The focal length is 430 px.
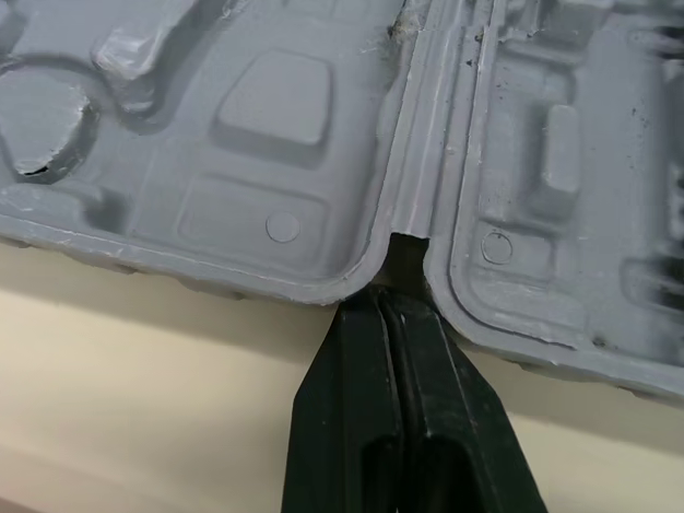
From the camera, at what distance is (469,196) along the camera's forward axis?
8.9 centimetres

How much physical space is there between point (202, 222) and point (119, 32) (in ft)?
0.176

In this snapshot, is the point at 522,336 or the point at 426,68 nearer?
the point at 522,336

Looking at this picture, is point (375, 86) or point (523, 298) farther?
point (375, 86)

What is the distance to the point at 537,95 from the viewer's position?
0.120 meters

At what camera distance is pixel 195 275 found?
0.079 meters

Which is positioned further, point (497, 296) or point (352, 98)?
point (352, 98)

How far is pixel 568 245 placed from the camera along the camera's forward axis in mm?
104

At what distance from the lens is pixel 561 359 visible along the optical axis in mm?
77

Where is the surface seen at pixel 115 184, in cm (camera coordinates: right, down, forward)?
(-5.4, -1.7, 10.2)

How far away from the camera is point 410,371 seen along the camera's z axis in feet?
0.210

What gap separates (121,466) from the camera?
0.313ft

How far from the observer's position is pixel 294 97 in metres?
0.114

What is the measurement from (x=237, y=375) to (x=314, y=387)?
4.4 cm

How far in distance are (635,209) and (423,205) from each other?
6.3 centimetres

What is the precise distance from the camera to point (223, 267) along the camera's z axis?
80mm

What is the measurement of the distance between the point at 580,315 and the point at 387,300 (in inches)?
1.48

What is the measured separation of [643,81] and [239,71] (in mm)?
115

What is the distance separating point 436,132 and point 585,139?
5.0 cm

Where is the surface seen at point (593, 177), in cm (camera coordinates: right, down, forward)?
(6.5, -2.0, 11.2)

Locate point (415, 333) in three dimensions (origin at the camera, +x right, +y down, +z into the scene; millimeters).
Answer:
(12, 12, 70)
